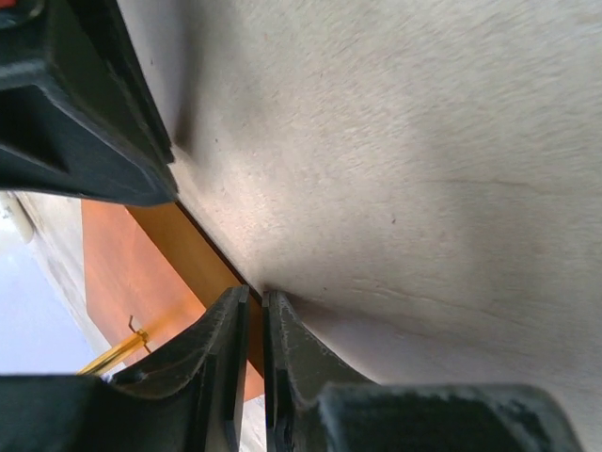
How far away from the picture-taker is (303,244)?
11.9 cm

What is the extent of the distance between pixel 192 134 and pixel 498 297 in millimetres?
97

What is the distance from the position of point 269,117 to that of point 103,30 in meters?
0.05

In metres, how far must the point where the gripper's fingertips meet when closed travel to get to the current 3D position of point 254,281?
0.005

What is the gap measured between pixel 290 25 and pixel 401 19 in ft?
0.08

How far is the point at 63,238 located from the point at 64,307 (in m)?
0.27

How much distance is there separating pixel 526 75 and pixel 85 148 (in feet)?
0.29

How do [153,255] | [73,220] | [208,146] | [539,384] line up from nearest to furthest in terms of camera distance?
[539,384]
[208,146]
[153,255]
[73,220]

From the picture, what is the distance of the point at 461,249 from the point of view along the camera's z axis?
8.6 cm

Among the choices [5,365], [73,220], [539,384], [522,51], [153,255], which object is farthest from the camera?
[5,365]

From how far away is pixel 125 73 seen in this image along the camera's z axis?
11.2cm

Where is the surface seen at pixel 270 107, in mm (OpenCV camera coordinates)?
(-8, -29, 101)

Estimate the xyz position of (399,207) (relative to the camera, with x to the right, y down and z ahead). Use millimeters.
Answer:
(21, -4, 91)

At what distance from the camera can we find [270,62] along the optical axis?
94 millimetres

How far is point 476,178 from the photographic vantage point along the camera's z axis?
7.6cm

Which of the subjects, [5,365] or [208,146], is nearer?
[208,146]

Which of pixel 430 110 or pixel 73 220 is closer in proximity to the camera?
pixel 430 110

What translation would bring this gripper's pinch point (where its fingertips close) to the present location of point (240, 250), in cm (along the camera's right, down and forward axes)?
(-0.6, -1.6, -0.3)

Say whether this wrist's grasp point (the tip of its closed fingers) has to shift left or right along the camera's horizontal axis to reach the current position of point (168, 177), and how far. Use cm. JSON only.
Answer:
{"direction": "left", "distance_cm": 2.2}

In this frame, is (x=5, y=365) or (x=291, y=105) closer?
(x=291, y=105)

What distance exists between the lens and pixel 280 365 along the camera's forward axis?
0.08 metres

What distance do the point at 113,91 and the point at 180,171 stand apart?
2.29 inches

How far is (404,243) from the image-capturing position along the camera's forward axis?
0.09m

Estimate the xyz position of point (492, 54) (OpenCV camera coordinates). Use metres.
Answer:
(0.030, -0.027, 0.065)

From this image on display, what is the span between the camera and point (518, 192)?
73mm

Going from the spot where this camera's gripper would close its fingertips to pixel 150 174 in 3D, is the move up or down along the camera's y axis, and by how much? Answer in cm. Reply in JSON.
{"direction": "up", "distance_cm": 3.9}

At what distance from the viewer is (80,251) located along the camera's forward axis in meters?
0.31
